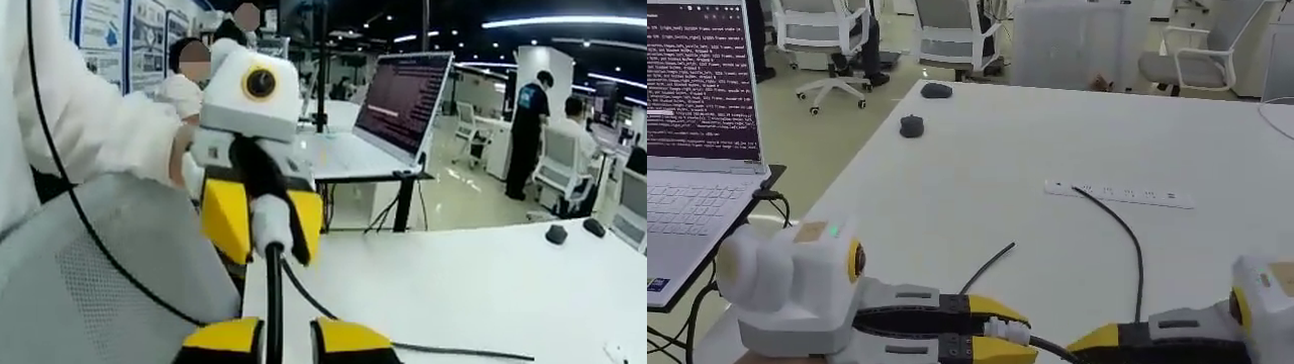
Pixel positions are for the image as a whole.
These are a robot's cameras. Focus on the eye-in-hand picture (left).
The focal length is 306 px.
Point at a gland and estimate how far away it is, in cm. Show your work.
Position in the image: (270, 228)
Endpoints: (251, 227), (290, 223)
Span in the image = √((290 − 251)² + (227 − 223)²) = 39 px
Physical span ≈ 2.1 cm
Depth = focal length × physical span / span in the image = 306 × 2.1 / 39 = 16.5 cm
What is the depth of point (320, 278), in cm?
49.2
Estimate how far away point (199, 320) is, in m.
0.332
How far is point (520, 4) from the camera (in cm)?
302.8
